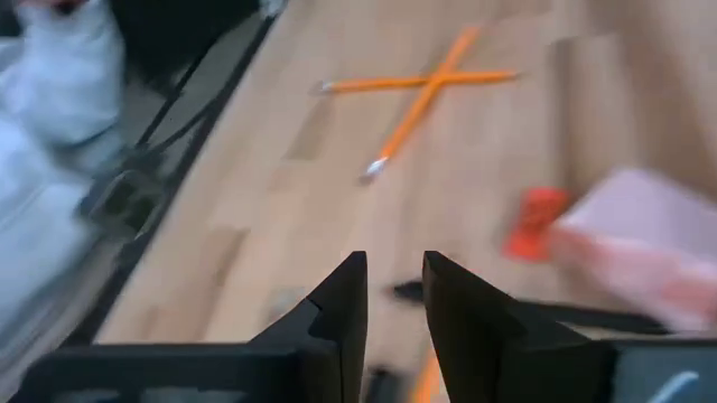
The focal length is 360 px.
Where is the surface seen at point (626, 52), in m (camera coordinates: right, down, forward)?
(0.201, -0.116, 0.276)

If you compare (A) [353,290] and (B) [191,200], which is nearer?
(A) [353,290]

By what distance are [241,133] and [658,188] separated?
0.334 metres

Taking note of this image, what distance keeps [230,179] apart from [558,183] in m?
0.262

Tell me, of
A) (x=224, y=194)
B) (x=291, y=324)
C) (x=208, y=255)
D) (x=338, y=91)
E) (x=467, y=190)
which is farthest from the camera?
(x=338, y=91)

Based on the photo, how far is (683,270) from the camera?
162mm

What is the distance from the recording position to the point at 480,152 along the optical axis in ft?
0.863

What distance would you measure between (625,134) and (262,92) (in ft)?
1.073

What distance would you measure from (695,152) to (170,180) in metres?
0.404

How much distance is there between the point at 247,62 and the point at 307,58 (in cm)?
8.5

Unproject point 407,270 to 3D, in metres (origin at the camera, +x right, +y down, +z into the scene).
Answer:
(0.026, 0.043, 0.229)

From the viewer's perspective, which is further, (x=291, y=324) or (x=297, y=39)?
(x=297, y=39)

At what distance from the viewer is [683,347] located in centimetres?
3.5

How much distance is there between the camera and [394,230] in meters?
0.247

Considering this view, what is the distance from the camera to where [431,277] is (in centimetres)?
9.0

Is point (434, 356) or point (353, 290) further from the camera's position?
point (434, 356)

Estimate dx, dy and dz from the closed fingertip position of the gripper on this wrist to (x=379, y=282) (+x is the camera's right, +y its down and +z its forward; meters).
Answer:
(-0.002, 0.032, 0.120)

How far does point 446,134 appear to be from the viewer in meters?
0.281

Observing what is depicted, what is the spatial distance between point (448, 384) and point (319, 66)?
358 millimetres

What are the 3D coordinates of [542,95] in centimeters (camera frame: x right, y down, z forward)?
(13.5, -8.1, 27.5)

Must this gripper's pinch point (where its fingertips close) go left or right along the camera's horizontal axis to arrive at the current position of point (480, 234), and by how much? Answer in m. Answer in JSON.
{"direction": "right", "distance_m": 0.061}

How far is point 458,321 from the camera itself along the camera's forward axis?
0.247ft

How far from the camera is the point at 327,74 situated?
14.59 inches

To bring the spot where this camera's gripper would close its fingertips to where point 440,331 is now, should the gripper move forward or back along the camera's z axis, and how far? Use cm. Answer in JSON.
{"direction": "back", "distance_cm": 2.3}

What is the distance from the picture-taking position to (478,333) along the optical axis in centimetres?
6.6

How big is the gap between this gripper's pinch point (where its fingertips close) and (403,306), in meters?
0.117

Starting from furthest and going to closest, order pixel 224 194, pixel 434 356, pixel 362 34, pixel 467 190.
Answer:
pixel 362 34
pixel 224 194
pixel 467 190
pixel 434 356
